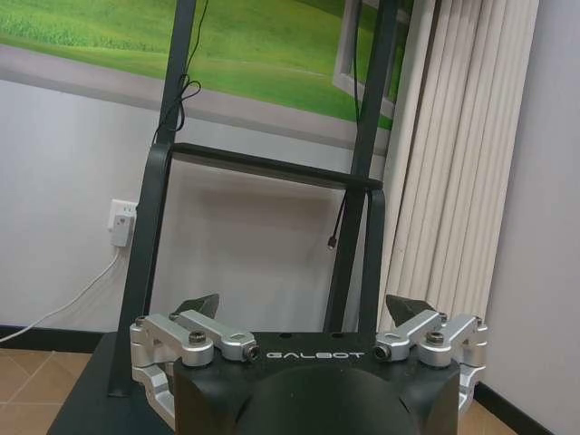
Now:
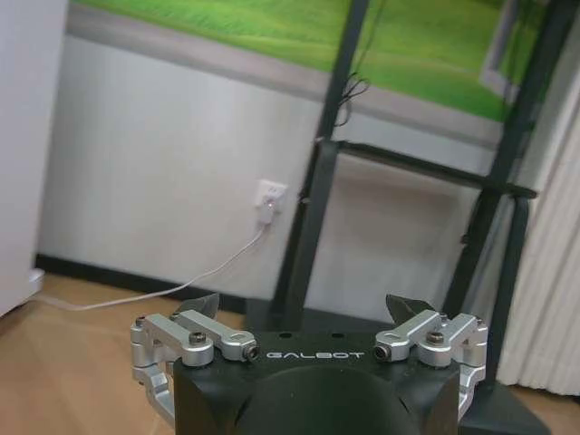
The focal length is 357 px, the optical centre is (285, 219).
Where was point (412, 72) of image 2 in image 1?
[264, 77]
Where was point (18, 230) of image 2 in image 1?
out of view
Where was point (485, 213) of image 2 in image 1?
[351, 212]
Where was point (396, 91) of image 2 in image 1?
[249, 98]
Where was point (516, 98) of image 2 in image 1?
[363, 96]
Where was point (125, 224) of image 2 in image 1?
out of view
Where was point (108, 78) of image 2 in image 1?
out of view
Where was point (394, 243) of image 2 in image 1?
[270, 254]
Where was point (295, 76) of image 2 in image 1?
[138, 86]
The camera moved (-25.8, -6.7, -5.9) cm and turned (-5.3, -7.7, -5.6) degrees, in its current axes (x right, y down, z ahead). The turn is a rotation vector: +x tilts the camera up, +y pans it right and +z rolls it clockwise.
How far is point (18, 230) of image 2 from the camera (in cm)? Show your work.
Same point in image 1: out of view, so can't triangulate
Estimated depth ≈ 74.2 cm
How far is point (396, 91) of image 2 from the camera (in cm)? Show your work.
Same point in image 1: (249, 98)
Lens distortion: small
Without the rotation = (249, 98) rotated by (5.3, 7.7, 5.6) degrees = (311, 60)
Parallax in x = 311 - 396 = -85 px
Pixels from centre = 311 - 285 = 26 px
Depth = (focal length · move right - pixels from centre · move ahead) / parallax = (357 · (-25.8) - 26 · (-5.9)) / (-85) = (-9210.6 - (-153.4)) / (-85) = -9057.2 / (-85) = 106.6 cm
